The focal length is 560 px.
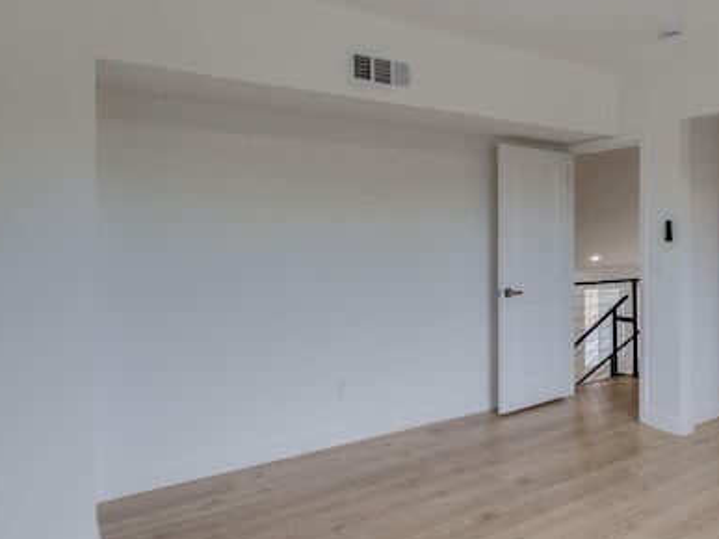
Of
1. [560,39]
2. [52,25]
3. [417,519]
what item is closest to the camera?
[52,25]

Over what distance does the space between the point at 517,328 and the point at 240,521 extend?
2353 millimetres

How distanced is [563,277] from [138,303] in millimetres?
3130

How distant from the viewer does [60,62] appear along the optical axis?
7.75 feet

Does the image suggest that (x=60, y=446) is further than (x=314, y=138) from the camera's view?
No

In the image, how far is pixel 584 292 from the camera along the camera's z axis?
7660 millimetres

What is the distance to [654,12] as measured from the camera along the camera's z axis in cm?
302

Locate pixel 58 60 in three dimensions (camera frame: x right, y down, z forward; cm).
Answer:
(-121, -85, 236)

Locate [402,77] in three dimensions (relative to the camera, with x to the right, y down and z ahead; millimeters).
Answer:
(246, -1076, 3046)

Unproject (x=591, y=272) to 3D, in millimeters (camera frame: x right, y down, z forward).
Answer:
(3743, 39, 8636)

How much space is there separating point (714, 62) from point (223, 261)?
324cm

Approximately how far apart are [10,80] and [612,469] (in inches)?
138

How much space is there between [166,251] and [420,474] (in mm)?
1886

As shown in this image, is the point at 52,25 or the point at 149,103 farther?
the point at 149,103

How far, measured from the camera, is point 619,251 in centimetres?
764

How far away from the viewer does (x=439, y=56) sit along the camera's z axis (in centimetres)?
318

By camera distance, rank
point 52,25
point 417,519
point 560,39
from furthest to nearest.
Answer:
point 560,39 > point 417,519 > point 52,25

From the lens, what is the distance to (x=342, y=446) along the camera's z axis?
3698 mm

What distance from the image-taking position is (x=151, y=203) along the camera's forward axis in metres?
3.12

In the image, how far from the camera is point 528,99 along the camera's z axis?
3535 millimetres

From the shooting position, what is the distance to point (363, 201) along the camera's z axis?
3.70m

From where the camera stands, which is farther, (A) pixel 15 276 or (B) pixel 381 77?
(B) pixel 381 77

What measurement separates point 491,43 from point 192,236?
7.00ft
